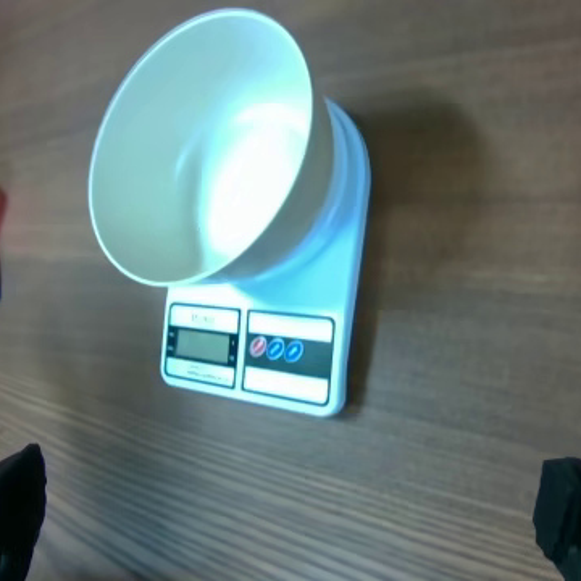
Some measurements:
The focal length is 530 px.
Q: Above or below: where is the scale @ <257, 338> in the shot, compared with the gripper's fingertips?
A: above
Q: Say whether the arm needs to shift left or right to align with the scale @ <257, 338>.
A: left
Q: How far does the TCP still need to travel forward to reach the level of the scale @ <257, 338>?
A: 236 mm
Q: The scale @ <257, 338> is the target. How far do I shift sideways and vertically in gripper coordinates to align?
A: 30 mm left, 105 mm down
